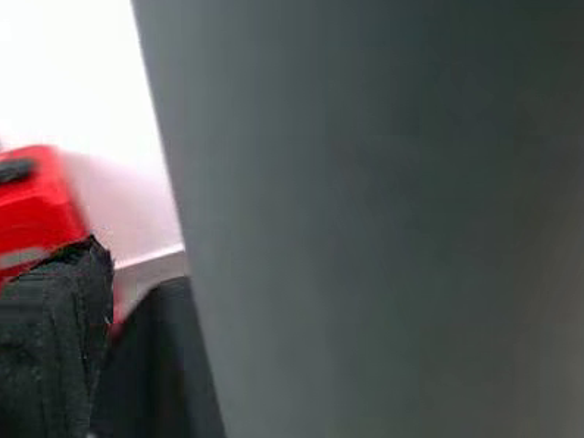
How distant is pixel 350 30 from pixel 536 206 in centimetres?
1.6

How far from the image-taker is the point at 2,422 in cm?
6.1

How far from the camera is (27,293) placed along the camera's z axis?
7.9 centimetres

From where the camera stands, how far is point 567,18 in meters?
0.034

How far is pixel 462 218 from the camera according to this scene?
0.129 feet

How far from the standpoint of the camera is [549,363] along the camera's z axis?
4.3 centimetres

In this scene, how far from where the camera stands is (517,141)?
0.121 ft

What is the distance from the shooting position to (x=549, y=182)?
3.8 cm

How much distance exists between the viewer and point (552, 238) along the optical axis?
0.128ft

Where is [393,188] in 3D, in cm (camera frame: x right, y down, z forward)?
(0.6, -0.2, 3.9)

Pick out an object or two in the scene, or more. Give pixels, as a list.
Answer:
- red container [2,219]

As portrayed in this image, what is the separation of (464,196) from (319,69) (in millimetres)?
12

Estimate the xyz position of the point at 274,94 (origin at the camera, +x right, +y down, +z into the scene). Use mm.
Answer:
(-1, -8, 40)
